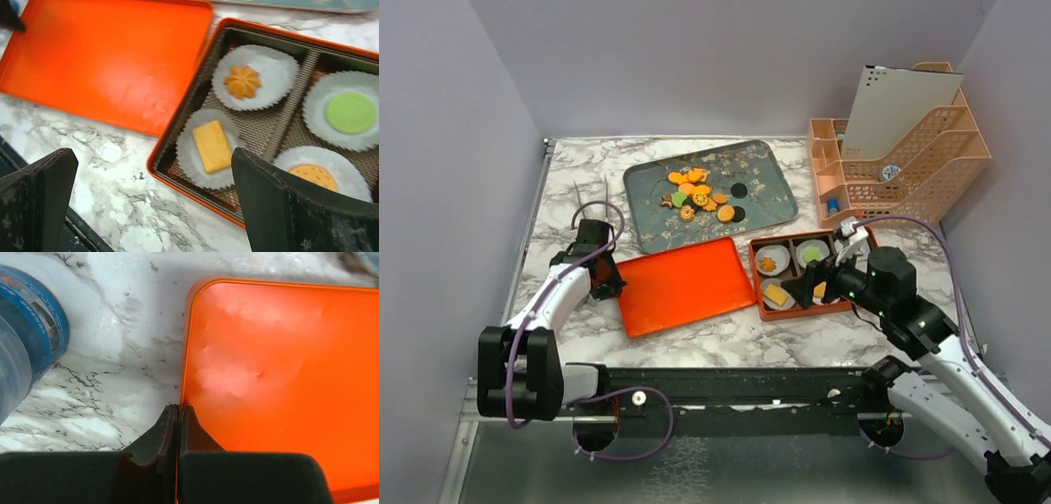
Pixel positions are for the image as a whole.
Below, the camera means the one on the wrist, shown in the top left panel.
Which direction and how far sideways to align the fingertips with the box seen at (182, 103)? Close to 3.0 centimetres to the right.
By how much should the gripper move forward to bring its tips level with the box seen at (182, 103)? 13.5 centimetres.
